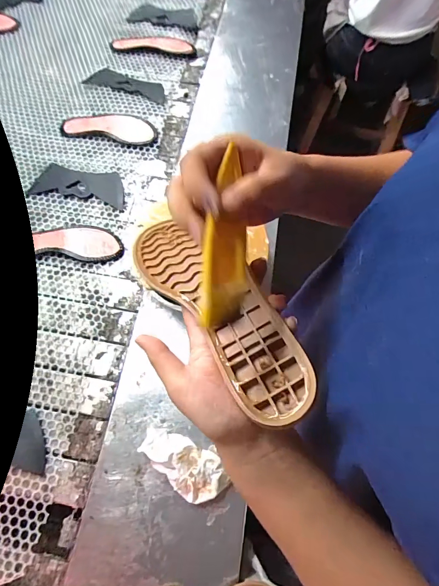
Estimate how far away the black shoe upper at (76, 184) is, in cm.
76.0
